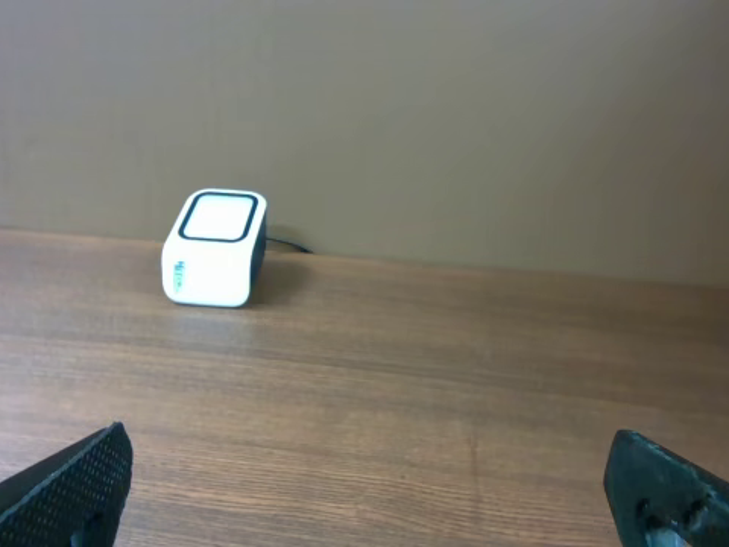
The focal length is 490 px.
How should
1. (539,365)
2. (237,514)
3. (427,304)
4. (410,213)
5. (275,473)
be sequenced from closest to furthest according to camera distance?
(237,514) < (275,473) < (539,365) < (427,304) < (410,213)

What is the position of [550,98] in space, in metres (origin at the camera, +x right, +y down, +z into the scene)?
(0.208, -0.196, 0.545)

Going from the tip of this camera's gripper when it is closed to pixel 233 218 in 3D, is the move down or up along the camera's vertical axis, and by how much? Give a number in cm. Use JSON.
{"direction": "up", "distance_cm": 9.4}

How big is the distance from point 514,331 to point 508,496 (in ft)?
0.686

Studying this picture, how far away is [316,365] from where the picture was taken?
1.409ft

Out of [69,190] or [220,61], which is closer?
[220,61]

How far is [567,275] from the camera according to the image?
2.061 feet

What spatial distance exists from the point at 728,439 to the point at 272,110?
53.9 centimetres

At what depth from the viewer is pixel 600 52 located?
52.2cm

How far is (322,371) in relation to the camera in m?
0.421

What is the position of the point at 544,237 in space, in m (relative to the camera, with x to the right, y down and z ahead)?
(0.227, -0.045, 0.618)

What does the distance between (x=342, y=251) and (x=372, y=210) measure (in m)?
0.069

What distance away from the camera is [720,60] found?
516 millimetres

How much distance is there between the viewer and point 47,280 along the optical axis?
21.18 inches

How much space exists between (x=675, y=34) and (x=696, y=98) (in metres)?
0.075

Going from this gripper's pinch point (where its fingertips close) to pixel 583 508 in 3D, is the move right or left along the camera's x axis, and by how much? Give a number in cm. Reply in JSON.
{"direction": "right", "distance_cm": 13.8}

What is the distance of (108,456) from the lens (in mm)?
88

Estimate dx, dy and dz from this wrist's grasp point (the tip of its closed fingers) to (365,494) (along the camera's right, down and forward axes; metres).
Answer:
(0.000, 0.104, 0.215)

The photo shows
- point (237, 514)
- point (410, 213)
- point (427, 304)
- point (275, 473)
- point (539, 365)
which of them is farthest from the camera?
point (410, 213)

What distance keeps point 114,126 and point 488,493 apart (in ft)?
1.868

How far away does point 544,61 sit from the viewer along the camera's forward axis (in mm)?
530

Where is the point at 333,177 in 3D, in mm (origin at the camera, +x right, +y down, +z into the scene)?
(-38, -118, 603)

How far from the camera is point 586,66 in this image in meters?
0.528

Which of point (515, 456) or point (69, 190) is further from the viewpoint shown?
point (69, 190)

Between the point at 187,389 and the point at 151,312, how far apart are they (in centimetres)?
13.7

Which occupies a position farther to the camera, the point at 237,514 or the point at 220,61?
the point at 220,61

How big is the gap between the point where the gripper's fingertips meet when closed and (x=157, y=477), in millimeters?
271
